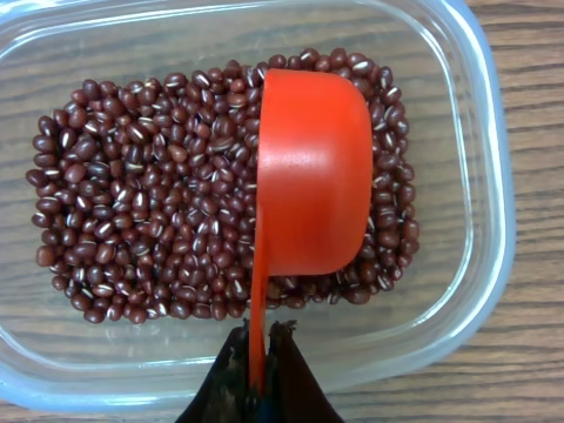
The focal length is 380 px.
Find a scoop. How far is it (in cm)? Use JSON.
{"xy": [315, 125], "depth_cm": 9.3}
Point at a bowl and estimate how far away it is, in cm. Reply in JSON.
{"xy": [15, 52], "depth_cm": 17.3}
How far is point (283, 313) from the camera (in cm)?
17.0
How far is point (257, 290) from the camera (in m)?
0.088
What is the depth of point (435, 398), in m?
0.170
